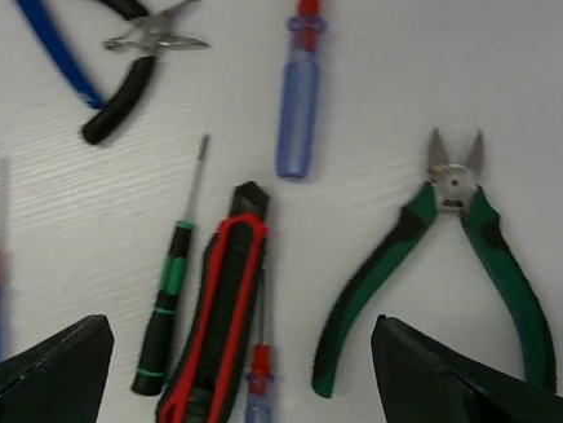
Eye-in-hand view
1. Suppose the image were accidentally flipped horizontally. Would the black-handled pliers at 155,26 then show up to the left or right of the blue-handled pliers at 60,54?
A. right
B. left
B
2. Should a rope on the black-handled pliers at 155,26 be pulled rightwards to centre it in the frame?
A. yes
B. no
A
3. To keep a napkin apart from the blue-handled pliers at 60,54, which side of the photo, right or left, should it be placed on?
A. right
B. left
A
